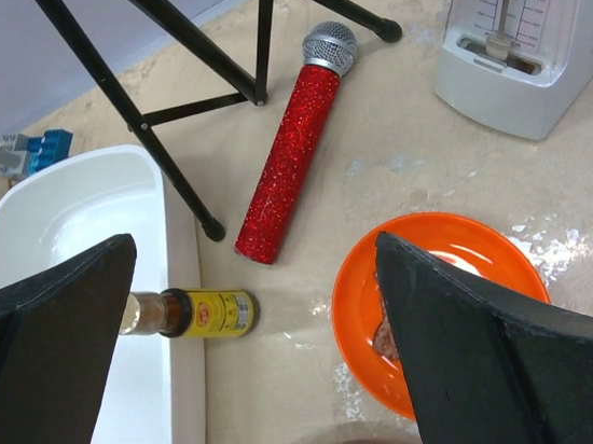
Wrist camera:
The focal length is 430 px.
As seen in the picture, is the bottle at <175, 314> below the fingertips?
Yep
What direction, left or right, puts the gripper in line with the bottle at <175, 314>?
left
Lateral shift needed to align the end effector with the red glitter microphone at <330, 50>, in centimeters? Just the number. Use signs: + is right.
6.6
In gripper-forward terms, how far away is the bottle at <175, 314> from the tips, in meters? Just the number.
0.042
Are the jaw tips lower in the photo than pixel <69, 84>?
Yep
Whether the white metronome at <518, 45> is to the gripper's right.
Yep
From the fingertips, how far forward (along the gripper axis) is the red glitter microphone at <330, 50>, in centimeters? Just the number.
25.3
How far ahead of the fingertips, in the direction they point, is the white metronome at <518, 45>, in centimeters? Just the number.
16.0
